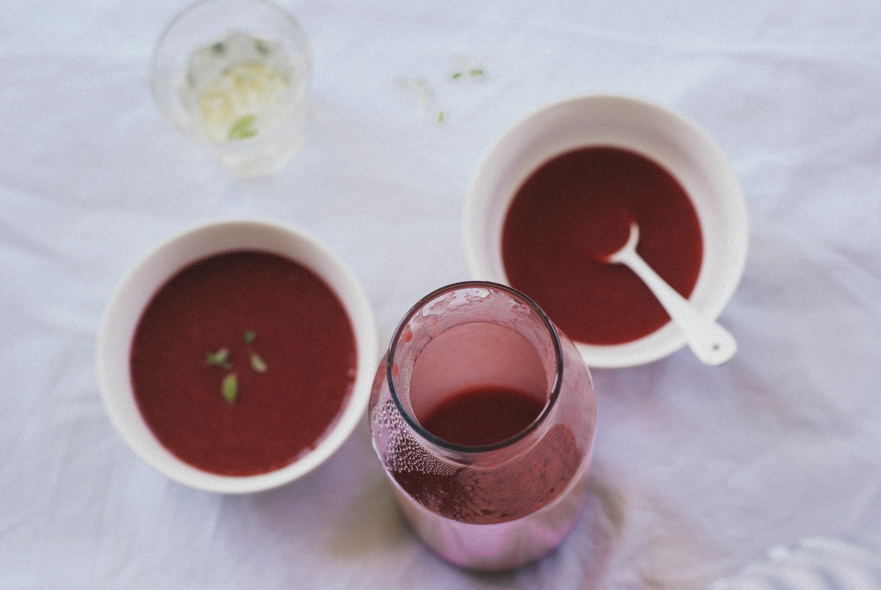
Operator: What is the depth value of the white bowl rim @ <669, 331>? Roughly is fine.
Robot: around 0.55 m
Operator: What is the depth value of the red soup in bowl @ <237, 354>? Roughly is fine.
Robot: around 0.57 m
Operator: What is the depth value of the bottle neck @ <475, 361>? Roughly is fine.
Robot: around 0.50 m
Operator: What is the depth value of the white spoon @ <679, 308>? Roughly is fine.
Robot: around 0.54 m
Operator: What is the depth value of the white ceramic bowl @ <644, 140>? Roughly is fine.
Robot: around 0.58 m
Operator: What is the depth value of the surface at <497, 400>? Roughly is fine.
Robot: around 0.50 m
